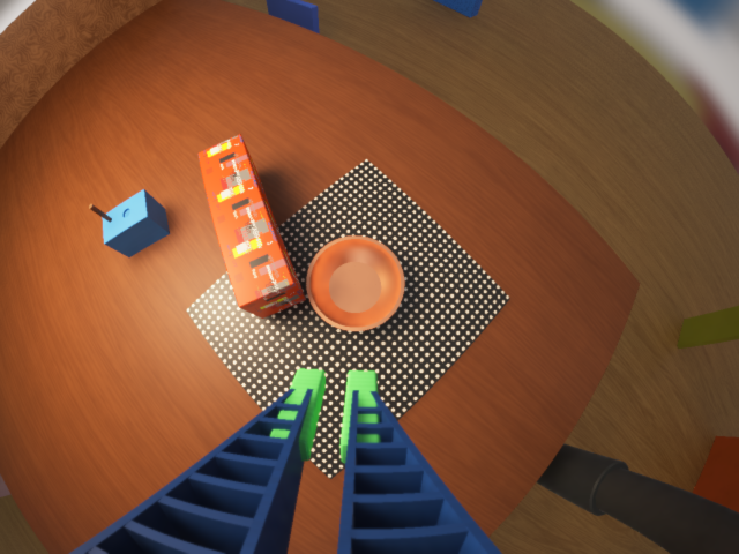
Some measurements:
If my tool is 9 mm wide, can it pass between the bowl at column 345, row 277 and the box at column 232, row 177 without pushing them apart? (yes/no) No.
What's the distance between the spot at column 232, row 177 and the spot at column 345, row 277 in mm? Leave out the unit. 166
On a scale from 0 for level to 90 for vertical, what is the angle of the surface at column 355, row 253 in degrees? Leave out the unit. 46
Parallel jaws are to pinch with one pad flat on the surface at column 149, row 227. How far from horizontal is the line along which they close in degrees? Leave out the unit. 0
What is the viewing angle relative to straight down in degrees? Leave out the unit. 15
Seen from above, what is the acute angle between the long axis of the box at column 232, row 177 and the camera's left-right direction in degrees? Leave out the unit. 65
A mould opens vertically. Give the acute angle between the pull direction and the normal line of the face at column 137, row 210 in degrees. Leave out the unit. 0
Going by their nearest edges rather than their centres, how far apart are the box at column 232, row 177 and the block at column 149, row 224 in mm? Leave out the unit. 88
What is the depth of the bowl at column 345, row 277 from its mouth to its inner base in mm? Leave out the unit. 24
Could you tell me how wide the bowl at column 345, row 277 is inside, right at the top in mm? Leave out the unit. 95
